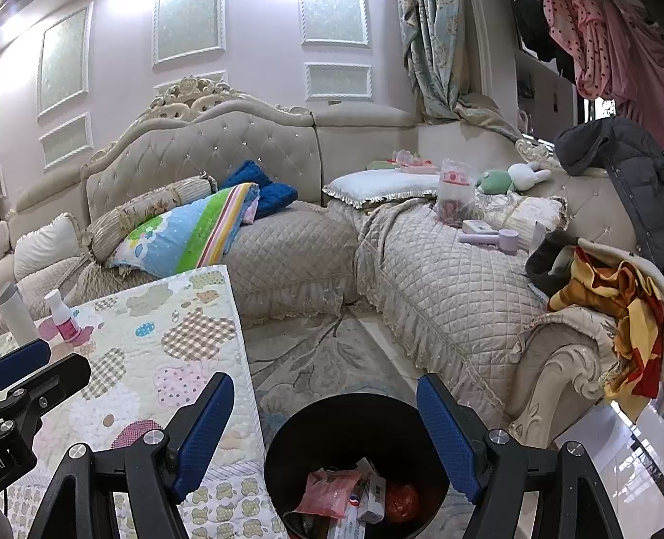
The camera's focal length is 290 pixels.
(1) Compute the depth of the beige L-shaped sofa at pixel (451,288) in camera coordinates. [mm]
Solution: 743 mm.
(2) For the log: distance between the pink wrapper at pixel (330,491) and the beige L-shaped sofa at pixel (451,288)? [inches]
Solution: 23.5 in.
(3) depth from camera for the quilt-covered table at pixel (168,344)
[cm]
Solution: 40.1 cm.
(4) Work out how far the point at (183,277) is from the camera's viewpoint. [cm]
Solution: 60.6 cm.
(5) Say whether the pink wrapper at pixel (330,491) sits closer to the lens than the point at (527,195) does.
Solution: Yes.
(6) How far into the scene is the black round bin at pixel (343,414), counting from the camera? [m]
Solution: 0.339 m.
